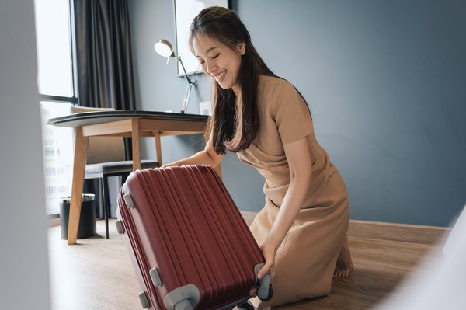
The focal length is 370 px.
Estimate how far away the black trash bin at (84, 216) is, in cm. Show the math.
Endpoints: (82, 194), (82, 239)
True size ≈ 30.2 cm
Size in the image = 239 − 194 = 45 px
Distance from the camera = focal length × true size ÷ size in the image = 370 × 30.2 ÷ 45 = 248.3 cm
